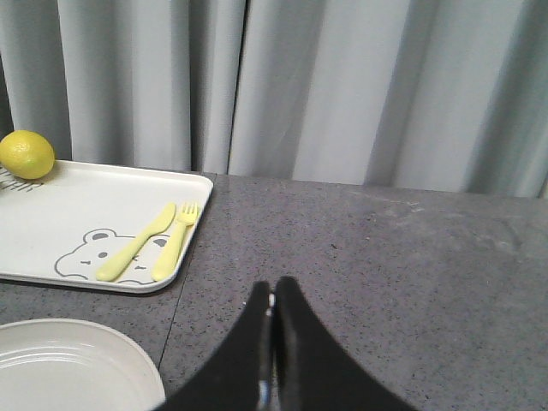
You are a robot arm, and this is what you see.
Operator: Determine if the plate seen at column 60, row 364 is positioned left of the end effector.
a. Yes
b. No
Robot: a
Operator: i need the depth for the plate seen at column 60, row 364
a. 329 millimeters
b. 643 millimeters
Robot: a
